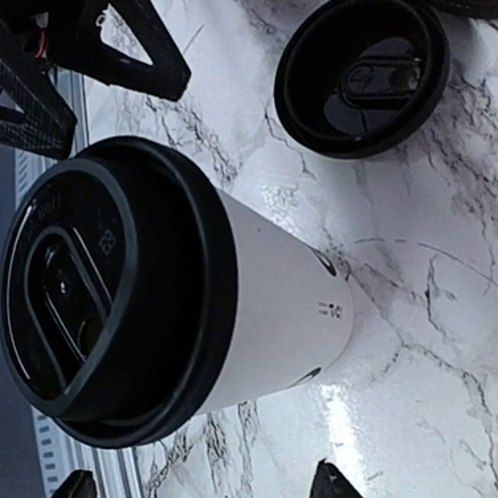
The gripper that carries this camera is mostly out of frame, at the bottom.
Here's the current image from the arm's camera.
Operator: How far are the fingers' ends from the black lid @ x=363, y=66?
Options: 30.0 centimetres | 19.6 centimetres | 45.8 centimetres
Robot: 19.6 centimetres
